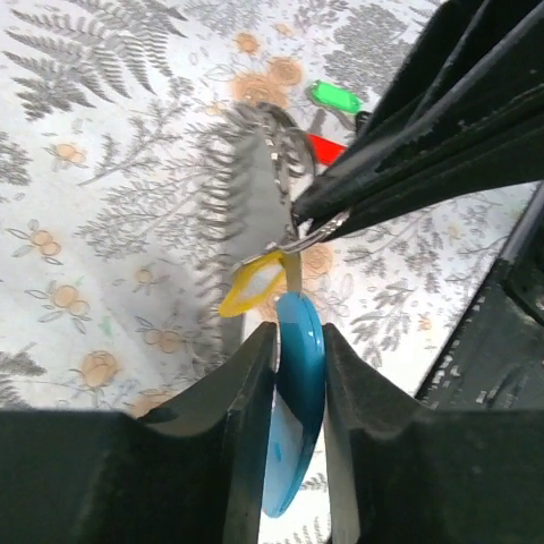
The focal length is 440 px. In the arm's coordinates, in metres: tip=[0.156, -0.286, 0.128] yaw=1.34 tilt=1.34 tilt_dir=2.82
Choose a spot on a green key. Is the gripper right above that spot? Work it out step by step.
Green key: at (334, 96)
Spot straight below the gripper: (216, 394)
Offset right in the image ~ 0.075 m
Offset up in the image ~ 0.252 m
Image right, in the arm's axes = (cos(yaw), sin(yaw)) = (cos(1.34), sin(1.34)) = (0.229, 0.973)
Image up, in the arm's axes = (-sin(yaw), cos(yaw)) = (-0.973, 0.229)
Move = offset right * image right + offset up * image up = 0.075 * (0.229, 0.973) + 0.252 * (-0.973, 0.229) = (-0.228, 0.131) m
New position = tip + move = (0.156, -0.286) + (-0.228, 0.131) = (-0.072, -0.155) m
Distance to move = sqrt((-0.228)**2 + 0.131**2) = 0.263 m
Lined up (within 0.02 m)? 0.263 >= 0.02, so no
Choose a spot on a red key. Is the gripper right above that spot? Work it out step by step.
Red key: at (326, 147)
Spot straight below the gripper: (216, 394)
Offset right in the image ~ 0.068 m
Offset up in the image ~ 0.194 m
Image right, in the arm's axes = (cos(yaw), sin(yaw)) = (cos(1.34), sin(1.34)) = (0.229, 0.973)
Image up, in the arm's axes = (-sin(yaw), cos(yaw)) = (-0.973, 0.229)
Move = offset right * image right + offset up * image up = 0.068 * (0.229, 0.973) + 0.194 * (-0.973, 0.229) = (-0.173, 0.111) m
New position = tip + move = (0.156, -0.286) + (-0.173, 0.111) = (-0.017, -0.175) m
Distance to move = sqrt((-0.173)**2 + 0.111**2) = 0.206 m
Lined up (within 0.02 m)? 0.206 >= 0.02, so no
